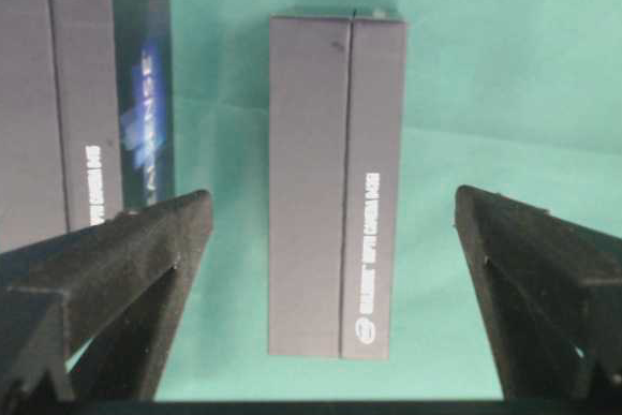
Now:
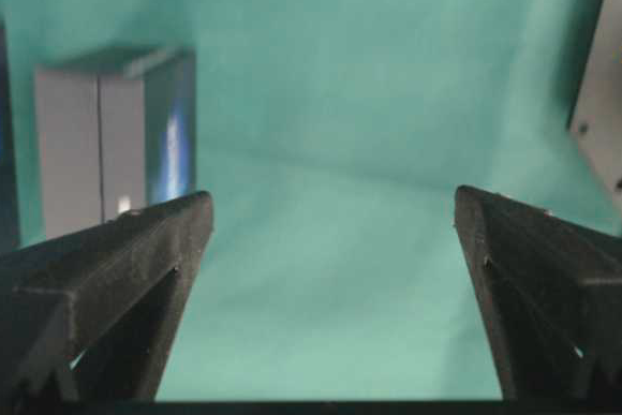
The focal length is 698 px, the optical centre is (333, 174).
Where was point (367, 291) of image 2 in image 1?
hidden
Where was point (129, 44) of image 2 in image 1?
[318, 4]
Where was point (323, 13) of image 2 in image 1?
out of view
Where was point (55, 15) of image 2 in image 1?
out of view
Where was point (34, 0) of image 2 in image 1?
out of view
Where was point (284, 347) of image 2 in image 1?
[484, 357]
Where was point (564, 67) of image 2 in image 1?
out of view
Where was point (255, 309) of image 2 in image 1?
[452, 313]
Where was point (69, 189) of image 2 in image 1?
[303, 164]
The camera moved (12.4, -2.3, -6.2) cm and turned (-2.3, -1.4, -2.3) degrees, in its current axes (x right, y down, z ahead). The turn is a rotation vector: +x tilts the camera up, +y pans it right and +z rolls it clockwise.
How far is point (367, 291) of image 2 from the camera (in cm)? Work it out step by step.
In image 1: hidden, so can't triangulate
Estimated depth ≈ 44.1 cm
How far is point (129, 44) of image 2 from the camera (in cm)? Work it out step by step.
In image 1: (318, 4)
Lens distortion: small
With the camera's turn undone = (318, 4) rotated by (2.3, 1.4, 2.3) degrees = (342, -26)
Shift in x = 342 − 129 = 213 px
Pixels from centre = 342 − 333 = 9 px
Depth = (focal length × move right − pixels from centre × move ahead) / shift = (698 × 12.4 − 9 × (-6.2)) / 213 = (8655.2 − (-55.8)) / 213 = 8711 / 213 = 40.9 cm
